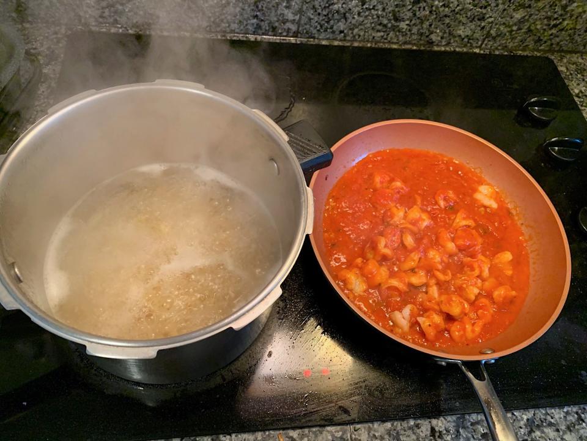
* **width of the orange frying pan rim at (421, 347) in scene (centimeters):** 25.9
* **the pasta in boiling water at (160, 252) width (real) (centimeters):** 23.6
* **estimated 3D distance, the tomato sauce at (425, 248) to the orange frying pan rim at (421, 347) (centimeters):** 13.6
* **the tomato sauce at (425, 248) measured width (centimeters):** 24.1
